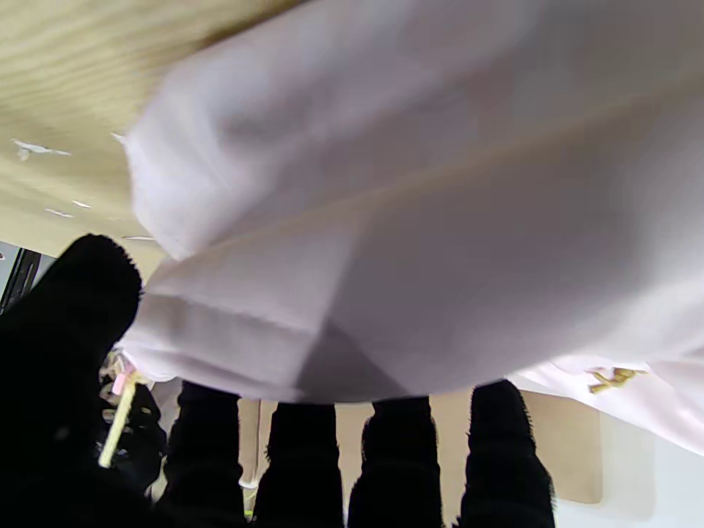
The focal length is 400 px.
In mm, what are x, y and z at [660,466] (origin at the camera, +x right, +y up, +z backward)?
(339, -224, -472)

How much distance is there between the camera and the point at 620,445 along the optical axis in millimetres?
490

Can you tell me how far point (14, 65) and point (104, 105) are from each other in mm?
33

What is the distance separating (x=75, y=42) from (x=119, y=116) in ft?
0.15

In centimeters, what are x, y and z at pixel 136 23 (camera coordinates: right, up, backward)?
(-6.4, 7.2, -11.3)

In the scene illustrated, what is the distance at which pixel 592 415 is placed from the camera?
20.08 inches

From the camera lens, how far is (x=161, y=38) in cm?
11.7

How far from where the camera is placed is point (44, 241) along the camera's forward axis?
0.58 meters

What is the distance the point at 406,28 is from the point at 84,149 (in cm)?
20.5

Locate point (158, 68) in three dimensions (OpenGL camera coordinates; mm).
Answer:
(-67, 67, -133)

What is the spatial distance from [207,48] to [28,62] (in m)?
0.09

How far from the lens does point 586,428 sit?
0.51 metres

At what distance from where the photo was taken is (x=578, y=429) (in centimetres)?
51.0

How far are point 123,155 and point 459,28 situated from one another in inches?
7.65

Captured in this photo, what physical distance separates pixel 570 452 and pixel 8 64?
2.018 ft

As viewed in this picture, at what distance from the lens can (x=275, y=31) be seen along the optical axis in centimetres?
9.6

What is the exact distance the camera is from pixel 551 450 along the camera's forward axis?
51.0 centimetres

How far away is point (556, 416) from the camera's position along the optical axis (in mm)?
523
